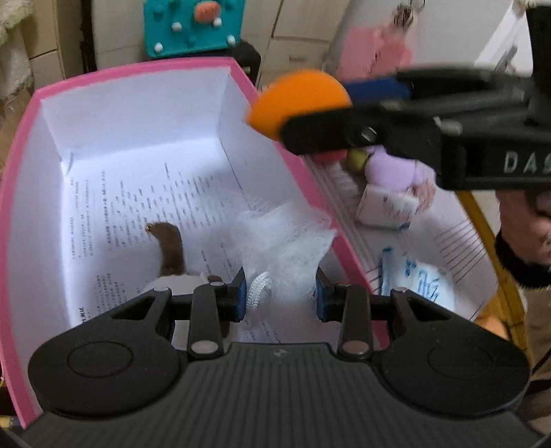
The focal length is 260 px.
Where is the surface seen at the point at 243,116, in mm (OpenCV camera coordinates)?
(-31, -88, 222)

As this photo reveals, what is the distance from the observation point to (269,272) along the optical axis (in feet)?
0.437

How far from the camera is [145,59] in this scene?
28.21 inches

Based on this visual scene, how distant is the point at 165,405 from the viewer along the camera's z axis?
0.036m

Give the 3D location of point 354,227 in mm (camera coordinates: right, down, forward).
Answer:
(91, 17, 294)

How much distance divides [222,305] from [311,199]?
0.089 m

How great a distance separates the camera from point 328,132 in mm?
89

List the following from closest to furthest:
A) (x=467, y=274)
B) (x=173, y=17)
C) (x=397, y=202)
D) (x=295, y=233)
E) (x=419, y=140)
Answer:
(x=419, y=140)
(x=295, y=233)
(x=397, y=202)
(x=467, y=274)
(x=173, y=17)

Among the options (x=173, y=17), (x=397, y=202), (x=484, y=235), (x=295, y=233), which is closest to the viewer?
(x=295, y=233)

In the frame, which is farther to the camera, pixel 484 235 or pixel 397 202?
pixel 484 235

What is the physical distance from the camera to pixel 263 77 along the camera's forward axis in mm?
1089

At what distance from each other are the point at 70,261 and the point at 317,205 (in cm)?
21.9

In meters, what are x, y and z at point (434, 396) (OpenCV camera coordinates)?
(0.032, 0.038, 0.035)

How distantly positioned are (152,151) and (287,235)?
0.212m

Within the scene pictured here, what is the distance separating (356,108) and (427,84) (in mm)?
75

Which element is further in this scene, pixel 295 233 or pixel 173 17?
pixel 173 17

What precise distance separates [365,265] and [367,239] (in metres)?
0.035

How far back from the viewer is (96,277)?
17.8 cm

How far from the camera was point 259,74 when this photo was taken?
107.0cm

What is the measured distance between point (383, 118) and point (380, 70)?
3.132ft

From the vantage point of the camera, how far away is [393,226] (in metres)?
0.300

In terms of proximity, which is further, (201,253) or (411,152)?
(201,253)

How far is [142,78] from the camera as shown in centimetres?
19.0
